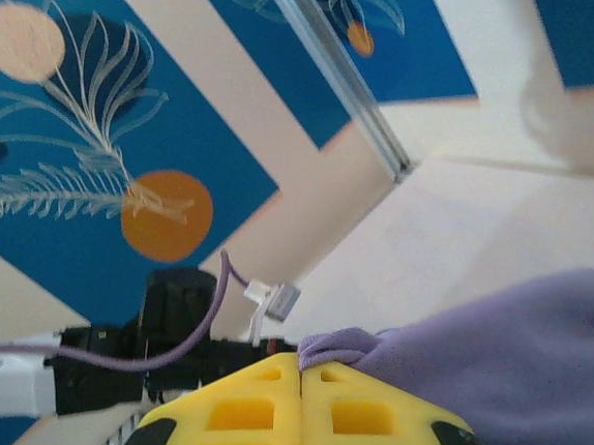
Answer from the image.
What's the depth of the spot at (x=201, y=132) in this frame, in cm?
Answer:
70.9 centimeters
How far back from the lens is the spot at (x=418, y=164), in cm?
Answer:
84.4 centimeters
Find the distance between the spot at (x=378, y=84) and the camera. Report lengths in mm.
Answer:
750 millimeters
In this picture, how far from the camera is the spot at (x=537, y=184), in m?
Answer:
0.565 meters
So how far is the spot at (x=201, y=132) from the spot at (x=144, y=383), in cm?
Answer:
45.1 centimeters
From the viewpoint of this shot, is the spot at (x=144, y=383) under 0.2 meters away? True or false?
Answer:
False
